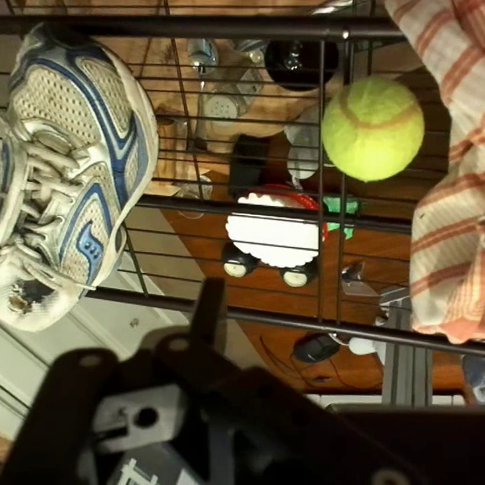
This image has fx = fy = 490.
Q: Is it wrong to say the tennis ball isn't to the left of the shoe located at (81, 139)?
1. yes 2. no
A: 2
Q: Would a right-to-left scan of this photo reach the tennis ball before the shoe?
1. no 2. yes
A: 2
